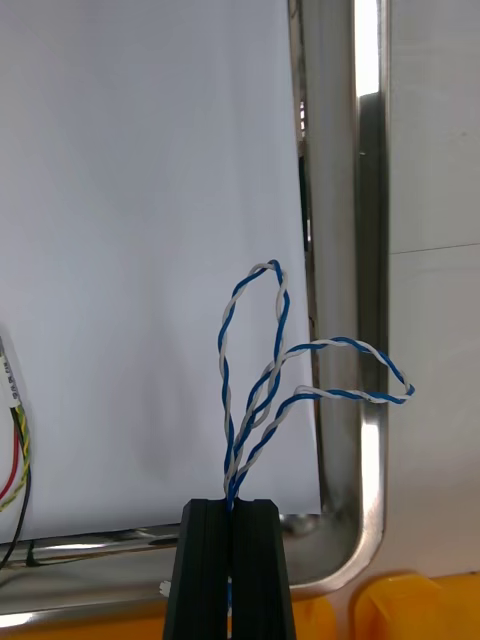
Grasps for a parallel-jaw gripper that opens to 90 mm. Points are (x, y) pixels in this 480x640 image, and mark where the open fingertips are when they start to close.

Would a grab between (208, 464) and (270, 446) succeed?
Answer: Yes

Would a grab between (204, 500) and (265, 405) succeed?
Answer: Yes

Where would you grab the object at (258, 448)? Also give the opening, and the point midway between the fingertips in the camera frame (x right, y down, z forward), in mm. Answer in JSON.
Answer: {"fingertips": [[203, 456], [269, 436]], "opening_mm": 32, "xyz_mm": [2, 58, 178]}

